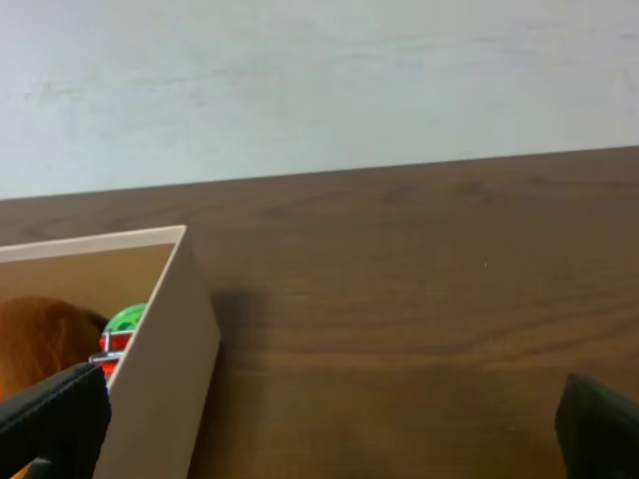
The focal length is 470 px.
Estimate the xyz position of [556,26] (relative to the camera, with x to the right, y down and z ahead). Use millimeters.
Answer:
(253, -227, 494)

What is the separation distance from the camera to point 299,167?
1.992ft

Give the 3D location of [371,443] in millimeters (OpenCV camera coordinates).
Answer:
(30, 118, 273)

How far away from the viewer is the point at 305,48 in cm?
52.8

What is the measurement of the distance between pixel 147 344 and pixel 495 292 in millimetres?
263

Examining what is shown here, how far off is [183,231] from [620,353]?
0.966 feet

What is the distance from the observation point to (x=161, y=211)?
574mm

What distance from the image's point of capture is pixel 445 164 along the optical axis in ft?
1.92

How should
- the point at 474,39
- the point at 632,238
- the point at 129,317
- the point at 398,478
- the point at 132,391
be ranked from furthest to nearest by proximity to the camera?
1. the point at 474,39
2. the point at 632,238
3. the point at 129,317
4. the point at 398,478
5. the point at 132,391

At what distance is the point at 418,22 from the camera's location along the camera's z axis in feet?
1.65

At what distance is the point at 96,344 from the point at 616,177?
20.34 inches

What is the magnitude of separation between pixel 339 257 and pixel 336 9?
0.27 meters

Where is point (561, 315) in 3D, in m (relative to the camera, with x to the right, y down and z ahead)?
(0.176, 0.055, 0.339)

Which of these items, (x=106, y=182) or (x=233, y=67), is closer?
(x=233, y=67)

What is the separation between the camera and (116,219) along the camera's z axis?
571 millimetres

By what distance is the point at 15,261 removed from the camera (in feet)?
1.04

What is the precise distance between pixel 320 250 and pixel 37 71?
1.389 ft

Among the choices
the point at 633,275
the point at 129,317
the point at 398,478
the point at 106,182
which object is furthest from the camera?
the point at 106,182

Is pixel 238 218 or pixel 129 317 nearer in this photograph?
pixel 129 317

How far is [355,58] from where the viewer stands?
0.53m

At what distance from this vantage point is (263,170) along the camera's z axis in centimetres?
61.4

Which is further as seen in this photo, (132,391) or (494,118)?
(494,118)

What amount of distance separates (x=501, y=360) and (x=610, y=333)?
8.0cm
